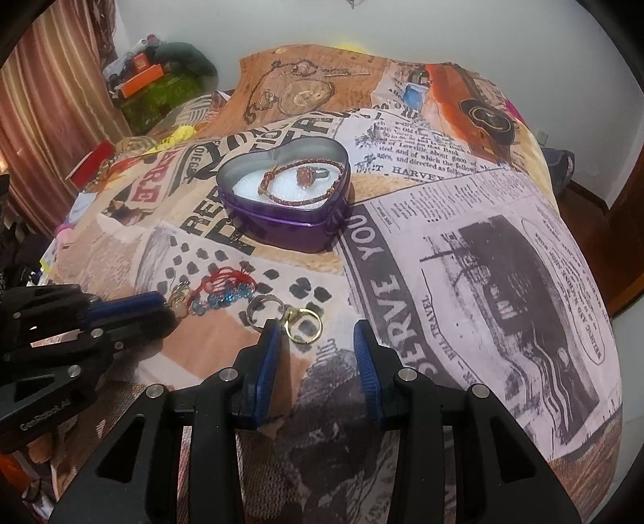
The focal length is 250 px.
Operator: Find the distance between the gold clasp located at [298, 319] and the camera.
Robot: roughly 13.0 centimetres
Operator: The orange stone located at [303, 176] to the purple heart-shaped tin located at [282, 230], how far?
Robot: roughly 5.0 centimetres
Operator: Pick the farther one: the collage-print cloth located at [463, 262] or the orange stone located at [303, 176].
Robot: the orange stone
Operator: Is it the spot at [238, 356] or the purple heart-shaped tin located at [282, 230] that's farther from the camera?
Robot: the purple heart-shaped tin located at [282, 230]
